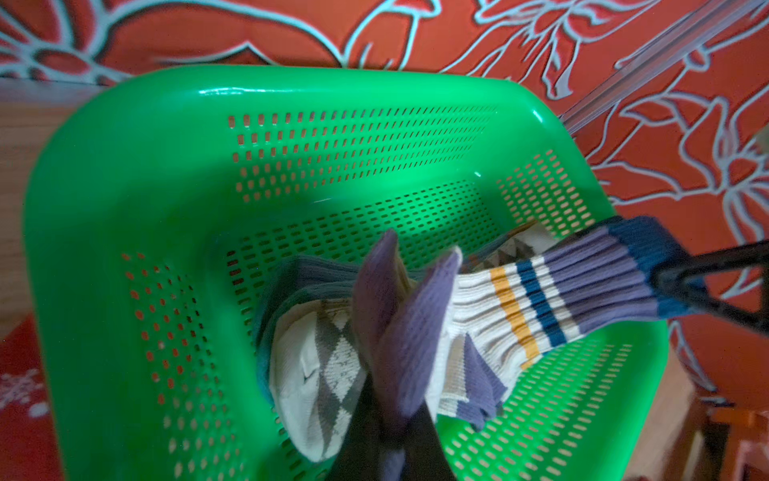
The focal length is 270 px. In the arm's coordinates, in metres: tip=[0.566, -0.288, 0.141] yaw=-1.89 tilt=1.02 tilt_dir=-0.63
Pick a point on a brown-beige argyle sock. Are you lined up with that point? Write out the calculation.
Brown-beige argyle sock: at (328, 375)
Where the gripper would land, going straight down: (331, 383)
Offset right in the picture ≈ -0.003 m
Offset up in the picture ≈ 0.004 m
Picture right, in the arm's axes = (cos(yaw), sin(yaw)) = (cos(-1.89), sin(-1.89)) = (-0.314, -0.949)
Picture up, in the arm's axes = (-sin(yaw), cos(yaw)) = (0.949, -0.314)
Move = offset right * picture right + offset up * picture up = -0.003 * (-0.314, -0.949) + 0.004 * (0.949, -0.314) = (0.005, 0.002) m
Goal = tip + move = (0.566, -0.288) + (0.005, 0.002) = (0.571, -0.286) m
Distance to move = sqrt(0.005^2 + 0.002^2) = 0.005 m
Lined up (within 0.02 m)? 0.005 < 0.02, so yes
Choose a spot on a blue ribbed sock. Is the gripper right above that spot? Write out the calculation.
Blue ribbed sock: at (303, 279)
Where the gripper would land, going straight down: (331, 383)
Offset right in the picture ≈ -0.021 m
Offset up in the picture ≈ 0.060 m
Picture right, in the arm's axes = (cos(yaw), sin(yaw)) = (cos(-1.89), sin(-1.89)) = (-0.314, -0.949)
Picture up, in the arm's axes = (-sin(yaw), cos(yaw)) = (0.949, -0.314)
Move = offset right * picture right + offset up * picture up = -0.021 * (-0.314, -0.949) + 0.060 * (0.949, -0.314) = (0.064, 0.001) m
Goal = tip + move = (0.566, -0.288) + (0.064, 0.001) = (0.630, -0.287) m
Distance to move = sqrt(0.064^2 + 0.001^2) = 0.064 m
Lined up (within 0.02 m)? 0.064 >= 0.02, so no
